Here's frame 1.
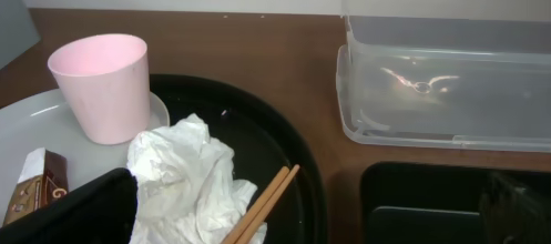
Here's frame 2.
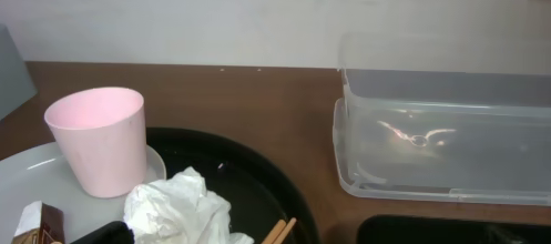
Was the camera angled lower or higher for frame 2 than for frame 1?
Higher.
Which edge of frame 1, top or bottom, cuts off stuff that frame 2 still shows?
Top.
